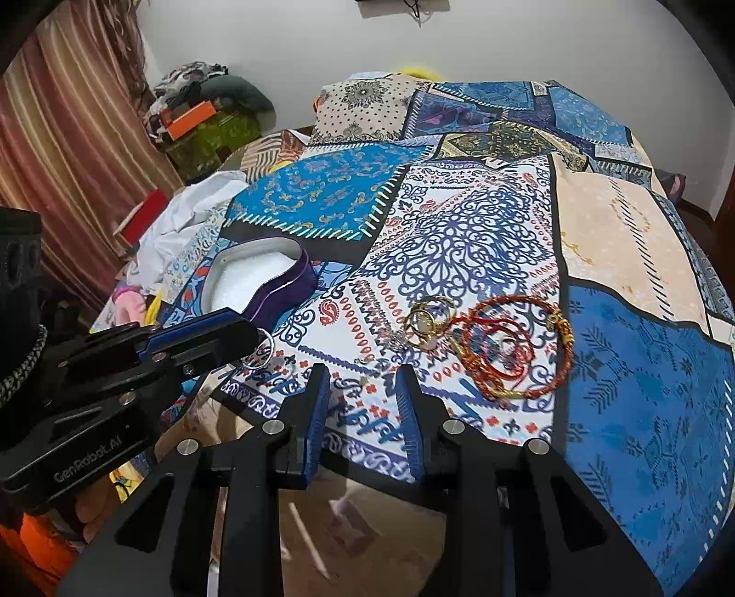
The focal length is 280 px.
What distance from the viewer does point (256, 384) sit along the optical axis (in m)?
0.139

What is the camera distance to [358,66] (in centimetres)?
106.5

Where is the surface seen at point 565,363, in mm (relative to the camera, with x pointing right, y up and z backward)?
(98, -29, -106)

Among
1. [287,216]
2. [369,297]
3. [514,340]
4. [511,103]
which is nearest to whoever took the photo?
[514,340]

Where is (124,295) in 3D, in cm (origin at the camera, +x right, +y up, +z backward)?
(-61.2, 2.1, -55.8)

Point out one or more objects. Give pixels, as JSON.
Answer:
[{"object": "thin silver hoop", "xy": [262, 352]}]

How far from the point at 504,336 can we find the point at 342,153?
14.29 inches

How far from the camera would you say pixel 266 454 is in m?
0.064

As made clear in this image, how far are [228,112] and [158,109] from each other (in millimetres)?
535

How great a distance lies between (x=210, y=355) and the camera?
4.25 inches

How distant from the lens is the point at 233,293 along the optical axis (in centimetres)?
22.3

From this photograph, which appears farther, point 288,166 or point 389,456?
point 288,166

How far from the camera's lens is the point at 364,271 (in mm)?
179

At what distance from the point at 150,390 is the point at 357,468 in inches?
3.22

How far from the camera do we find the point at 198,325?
0.409ft

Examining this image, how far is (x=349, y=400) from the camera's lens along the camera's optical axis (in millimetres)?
124

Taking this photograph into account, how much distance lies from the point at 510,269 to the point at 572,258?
56 millimetres
